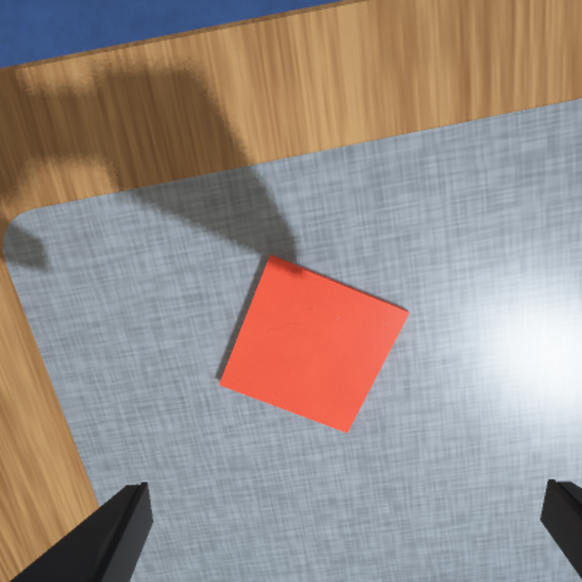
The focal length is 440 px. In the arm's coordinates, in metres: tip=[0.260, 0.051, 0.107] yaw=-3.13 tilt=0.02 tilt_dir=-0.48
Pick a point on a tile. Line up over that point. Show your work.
Tile: at (311, 345)
Going straight down, the gripper lands at: (326, 353)
Gap right in the picture ≈ -0.006 m
Gap up in the picture ≈ 0.004 m
Picture right, in the arm's axes = (cos(yaw), sin(yaw)) = (cos(-3.13), sin(-3.13)) = (-1.000, -0.012)
Picture up, in the arm's axes = (-sin(yaw), cos(yaw)) = (0.012, -1.000)
Move = gap right × picture right + gap up × picture up = -0.006 × (-1.000, -0.012) + 0.004 × (0.012, -1.000) = (0.006, -0.004) m
New position = tip + move = (0.260, 0.051) + (0.006, -0.004) = (0.266, 0.047) m
Length of the move = √(0.006² + (-0.004)²) = 0.007 m
Lined up to begin with (within 0.02 m)? 0.007 < 0.02, so yes
